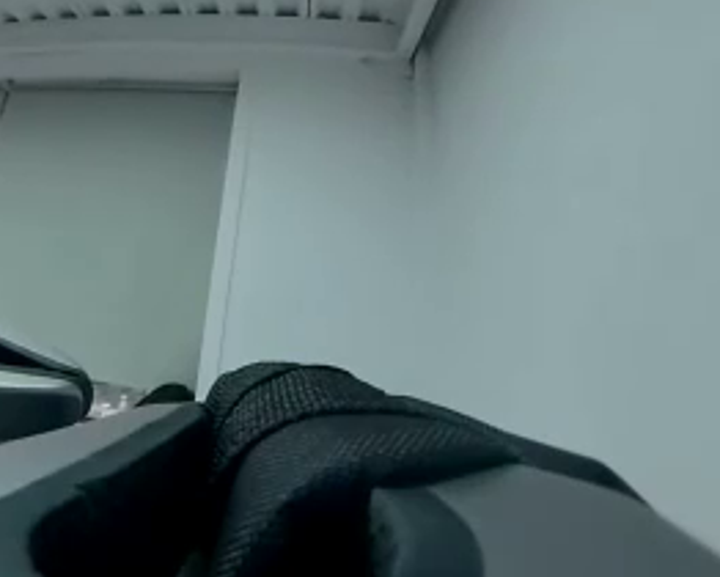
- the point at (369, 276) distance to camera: 238.8 centimetres
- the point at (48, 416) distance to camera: 15.8 centimetres
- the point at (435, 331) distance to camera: 212.6 centimetres
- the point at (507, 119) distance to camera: 157.5 centimetres
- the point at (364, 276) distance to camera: 238.3 centimetres
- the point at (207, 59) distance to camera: 236.9 centimetres
